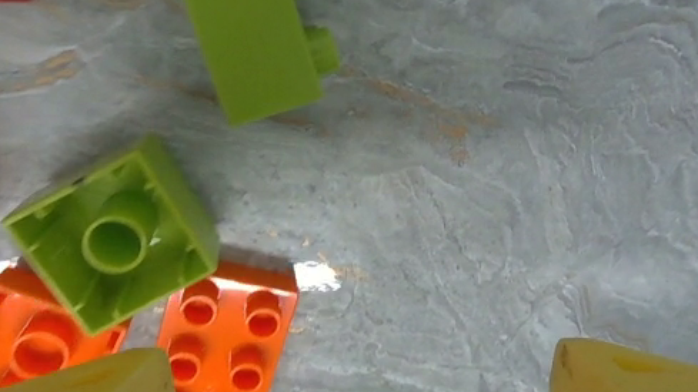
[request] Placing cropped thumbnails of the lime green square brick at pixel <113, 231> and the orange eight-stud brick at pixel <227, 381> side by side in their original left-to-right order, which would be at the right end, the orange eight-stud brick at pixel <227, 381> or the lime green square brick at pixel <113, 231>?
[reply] the orange eight-stud brick
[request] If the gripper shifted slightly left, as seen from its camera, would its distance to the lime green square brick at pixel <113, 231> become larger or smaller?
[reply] smaller
